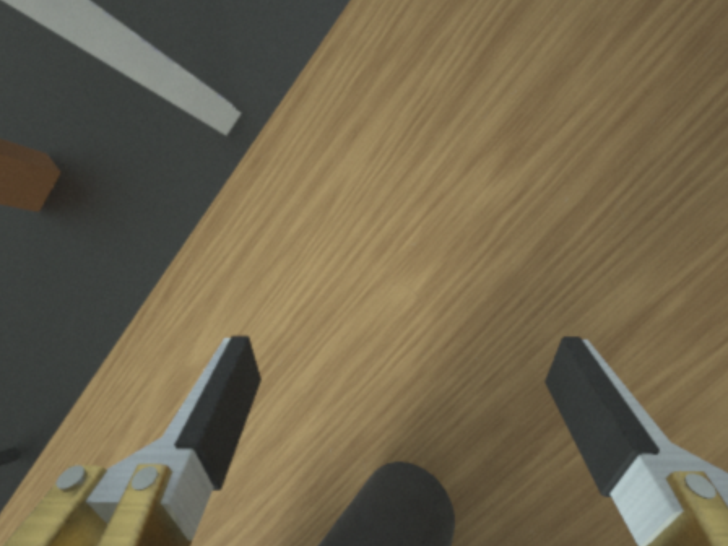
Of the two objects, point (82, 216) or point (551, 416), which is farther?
point (82, 216)

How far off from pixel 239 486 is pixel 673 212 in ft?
0.78

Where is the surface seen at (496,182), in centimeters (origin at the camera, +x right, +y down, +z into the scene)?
(5.8, -3.9, 14.9)

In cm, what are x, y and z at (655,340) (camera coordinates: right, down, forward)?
(10.7, 2.5, 12.3)

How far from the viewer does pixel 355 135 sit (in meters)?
0.18

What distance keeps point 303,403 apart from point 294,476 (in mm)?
38

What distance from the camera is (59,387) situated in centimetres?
176.8

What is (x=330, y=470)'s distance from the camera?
16.7cm

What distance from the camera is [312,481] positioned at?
0.558 ft

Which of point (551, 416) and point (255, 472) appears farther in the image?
point (255, 472)

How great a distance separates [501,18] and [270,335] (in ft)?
0.61

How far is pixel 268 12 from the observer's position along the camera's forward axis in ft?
4.71

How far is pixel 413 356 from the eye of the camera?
0.16 meters

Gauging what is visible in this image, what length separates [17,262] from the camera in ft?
6.52

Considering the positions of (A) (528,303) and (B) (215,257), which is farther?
(B) (215,257)

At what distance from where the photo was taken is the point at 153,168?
1623mm

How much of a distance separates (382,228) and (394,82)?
0.235ft
